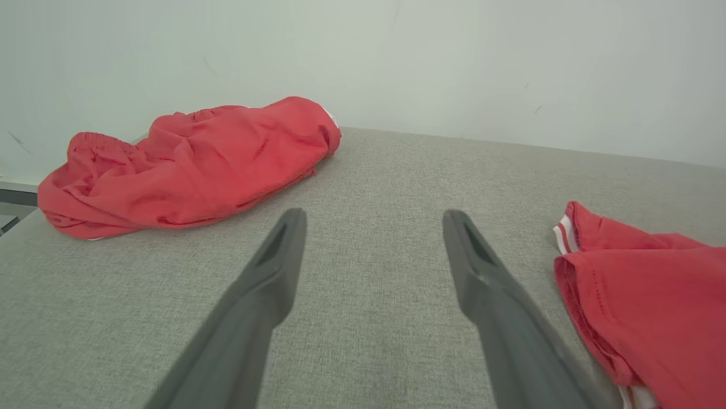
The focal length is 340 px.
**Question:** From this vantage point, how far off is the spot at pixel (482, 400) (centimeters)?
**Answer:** Roughly 17.0 cm from the viewpoint.

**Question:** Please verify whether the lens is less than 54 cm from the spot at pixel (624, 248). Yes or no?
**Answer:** yes

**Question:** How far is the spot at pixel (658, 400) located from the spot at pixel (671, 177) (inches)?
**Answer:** About 13.5 in.

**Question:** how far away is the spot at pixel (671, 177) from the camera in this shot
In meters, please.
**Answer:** It's 0.383 m away.

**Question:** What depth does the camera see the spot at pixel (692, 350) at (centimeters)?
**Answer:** Somewhere near 17.0 cm.

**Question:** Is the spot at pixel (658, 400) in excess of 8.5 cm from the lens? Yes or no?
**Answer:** yes

